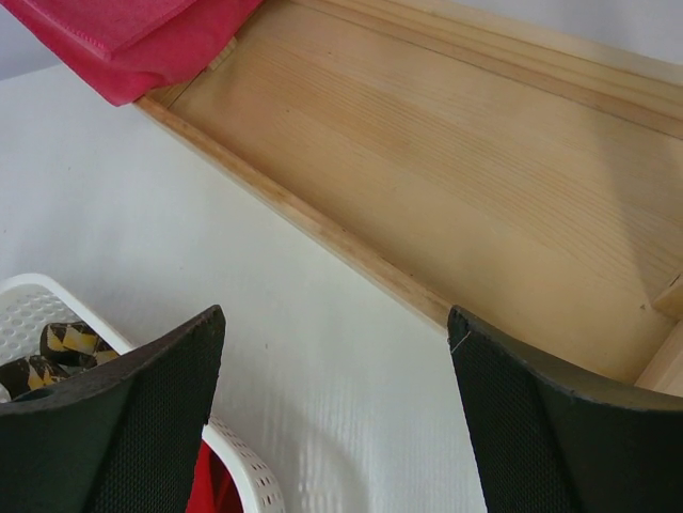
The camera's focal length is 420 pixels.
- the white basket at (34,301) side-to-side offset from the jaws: 27.6 cm left.
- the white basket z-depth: 37.7 cm.
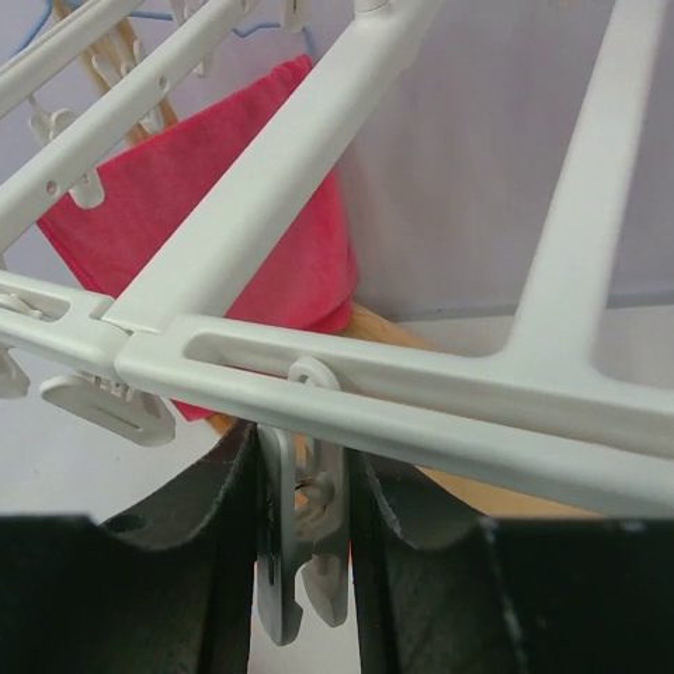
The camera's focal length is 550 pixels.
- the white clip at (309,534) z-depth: 11.5 cm.
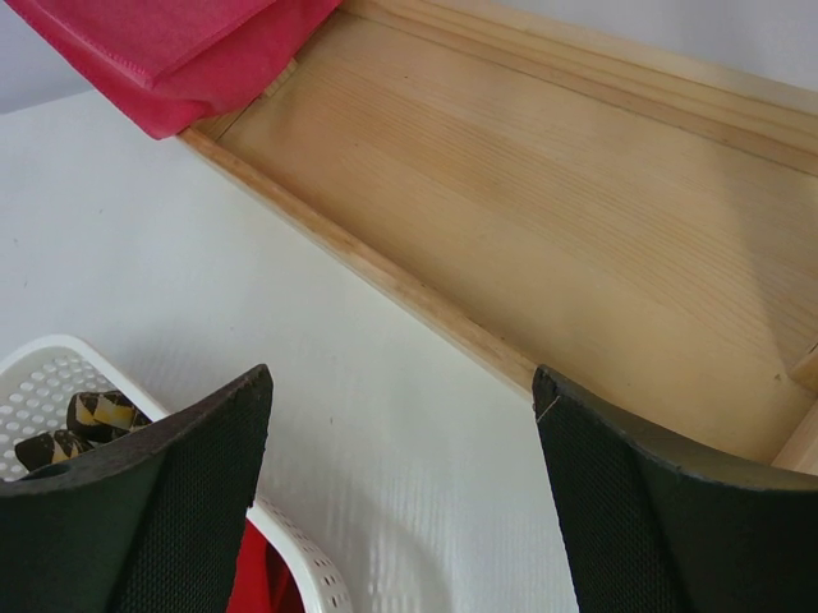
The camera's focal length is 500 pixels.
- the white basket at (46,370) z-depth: 38.5 cm.
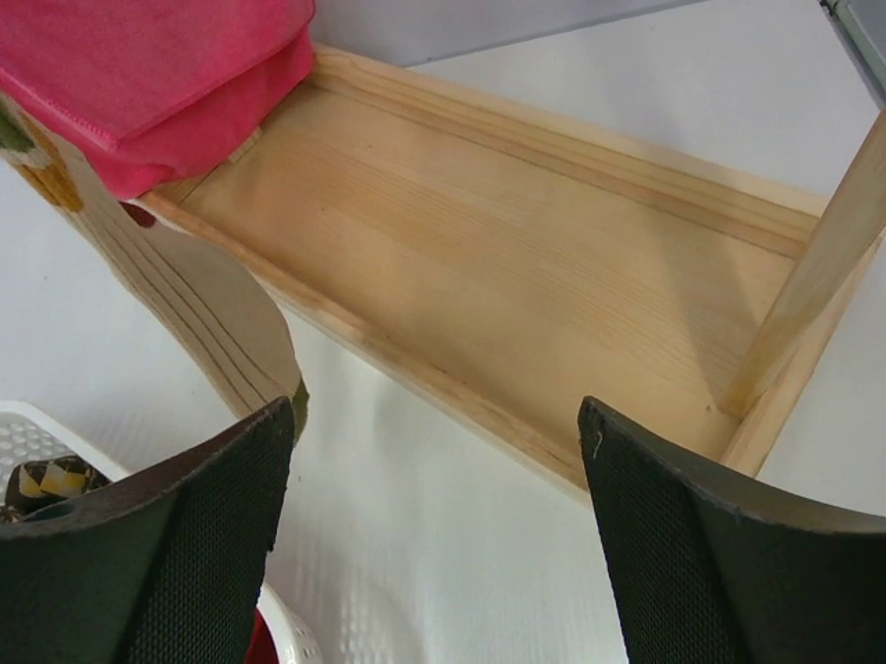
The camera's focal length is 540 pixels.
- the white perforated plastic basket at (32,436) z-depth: 37.7 cm.
